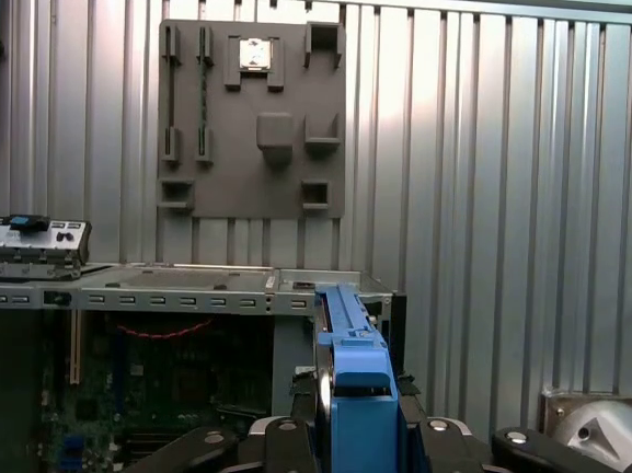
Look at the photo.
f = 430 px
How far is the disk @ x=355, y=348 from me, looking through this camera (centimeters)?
Estimated at 13.9 cm.
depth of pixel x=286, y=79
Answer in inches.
Close to 19.1 in.
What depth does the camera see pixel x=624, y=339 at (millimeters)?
Approximately 524 mm.
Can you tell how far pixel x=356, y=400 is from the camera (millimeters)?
It's 129 mm away.
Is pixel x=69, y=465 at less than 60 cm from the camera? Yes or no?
yes
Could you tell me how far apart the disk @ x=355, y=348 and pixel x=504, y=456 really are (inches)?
~2.0 in
